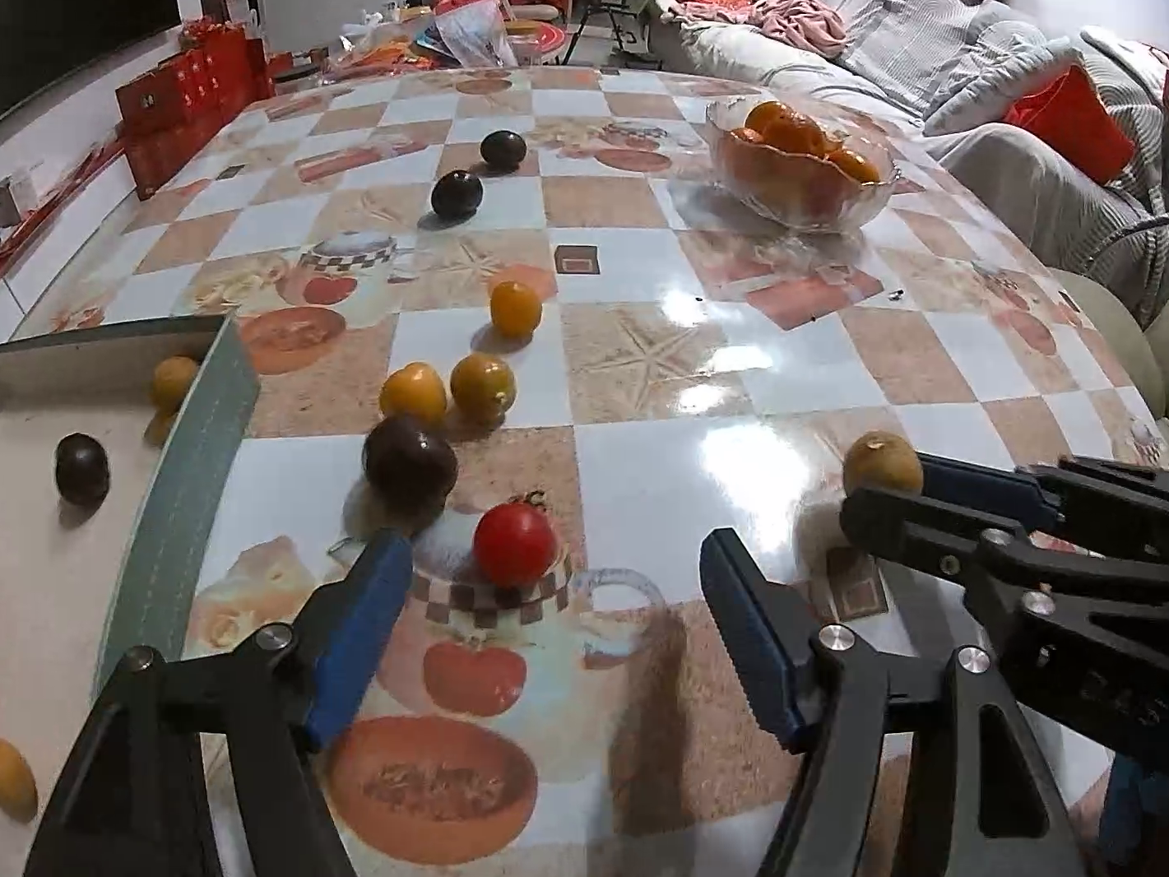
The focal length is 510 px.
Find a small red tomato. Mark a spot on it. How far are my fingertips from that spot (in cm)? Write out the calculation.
Where the fingertips would meet: at (554, 535), depth ~ 13.1 cm
Small red tomato: at (515, 545), depth ~ 12.4 cm
Ahead = object depth - fingertip depth = 12.4 - 13.1 = -0.7 cm
Right of the fingertips ~ -1.0 cm
Down from the fingertips ~ 0.1 cm
Distance = sqrt(ahead**2 + right**2 + down**2) = sqrt((-0.7)**2 + (-1.0)**2 + 0.1**2) = 1.2 cm
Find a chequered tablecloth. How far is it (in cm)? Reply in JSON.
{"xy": [715, 368], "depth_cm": 18.6}
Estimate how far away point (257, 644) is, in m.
0.066
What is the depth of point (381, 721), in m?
0.105
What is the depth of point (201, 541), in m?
0.126
